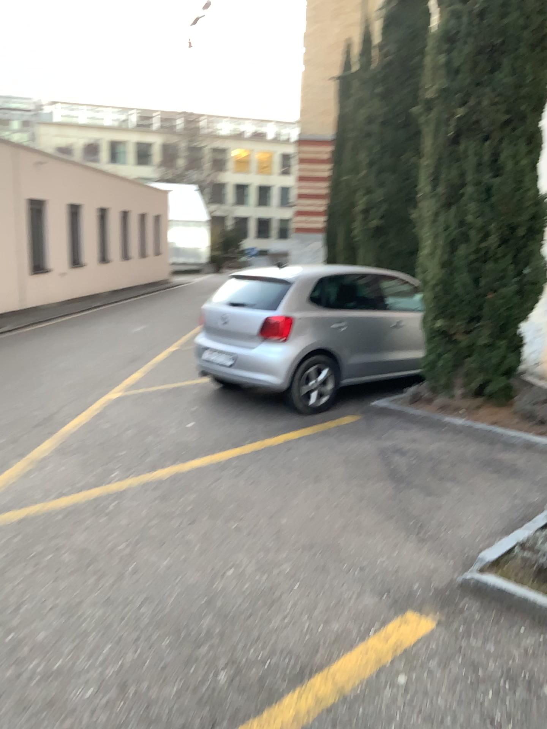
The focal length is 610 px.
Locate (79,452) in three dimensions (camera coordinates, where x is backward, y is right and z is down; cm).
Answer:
(-488, -154, 77)

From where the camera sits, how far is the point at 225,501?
13.0 ft

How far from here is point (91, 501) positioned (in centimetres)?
393

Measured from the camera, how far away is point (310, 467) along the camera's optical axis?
4691 millimetres

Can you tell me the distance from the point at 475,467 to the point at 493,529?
1.22 meters

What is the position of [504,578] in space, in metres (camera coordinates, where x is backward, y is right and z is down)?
(-2.93, 1.12, 1.07)

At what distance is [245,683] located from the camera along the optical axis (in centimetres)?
225

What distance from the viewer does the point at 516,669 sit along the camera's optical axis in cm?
239

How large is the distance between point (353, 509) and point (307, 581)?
0.95 meters

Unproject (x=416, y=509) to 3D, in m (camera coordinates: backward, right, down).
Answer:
(-3.88, 0.91, 0.97)

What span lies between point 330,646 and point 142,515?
163 cm

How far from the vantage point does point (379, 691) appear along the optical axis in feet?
7.39

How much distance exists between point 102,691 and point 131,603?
1.86 ft

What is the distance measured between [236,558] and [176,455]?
1797mm

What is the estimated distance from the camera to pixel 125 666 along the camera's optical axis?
235cm

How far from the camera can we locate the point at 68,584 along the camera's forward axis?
9.61 feet

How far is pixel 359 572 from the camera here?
3080 mm
